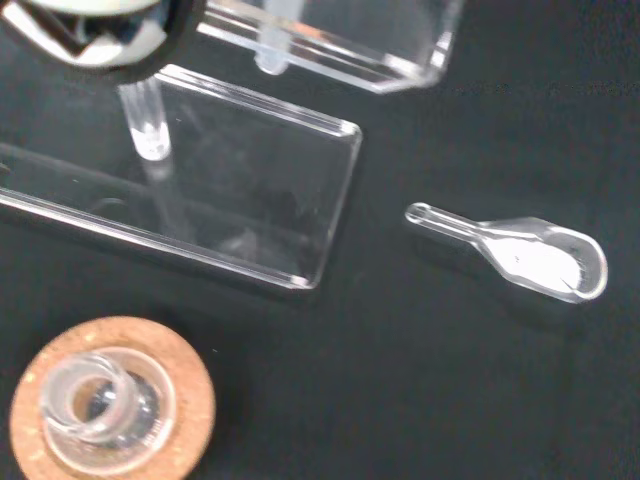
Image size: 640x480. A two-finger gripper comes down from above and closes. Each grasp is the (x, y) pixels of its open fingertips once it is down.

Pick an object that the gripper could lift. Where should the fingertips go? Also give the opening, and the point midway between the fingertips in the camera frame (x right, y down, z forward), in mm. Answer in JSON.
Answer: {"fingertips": [[519, 291], [543, 213]], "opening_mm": 46, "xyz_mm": [109, 5, 319]}

